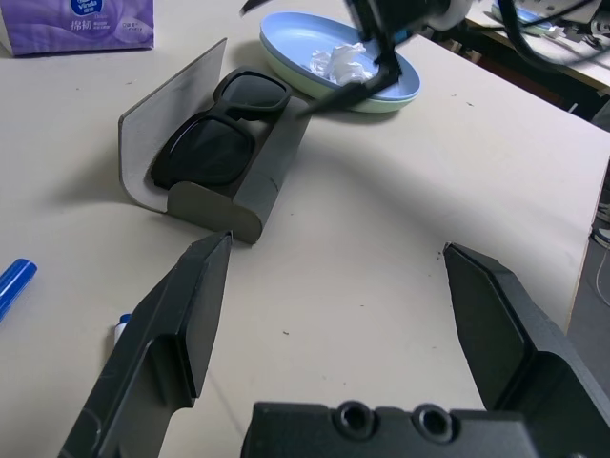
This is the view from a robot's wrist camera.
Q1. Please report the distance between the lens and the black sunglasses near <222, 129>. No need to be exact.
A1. The depth of the black sunglasses near <222, 129> is 27 cm.

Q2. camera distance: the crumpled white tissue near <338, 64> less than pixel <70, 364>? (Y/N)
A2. N.

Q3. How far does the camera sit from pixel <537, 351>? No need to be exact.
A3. The distance from the camera to pixel <537, 351> is 7 cm.

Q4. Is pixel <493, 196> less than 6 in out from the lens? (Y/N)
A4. N.

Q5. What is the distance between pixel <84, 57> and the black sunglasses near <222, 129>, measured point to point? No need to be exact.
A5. Taking depth into account, pixel <84, 57> and the black sunglasses near <222, 129> are 16 cm apart.

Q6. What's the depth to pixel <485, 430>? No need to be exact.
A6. Seen from the camera, pixel <485, 430> lies at a depth of 6 cm.

